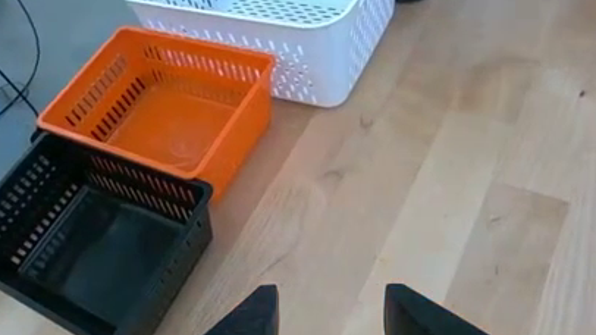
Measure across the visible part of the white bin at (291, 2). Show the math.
True size ~ 18.3 cm
Edges: (153, 27), (385, 27)
Apparent size = 385 - 153 = 232 px
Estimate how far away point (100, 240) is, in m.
0.353
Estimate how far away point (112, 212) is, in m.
0.364
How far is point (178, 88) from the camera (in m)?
0.412
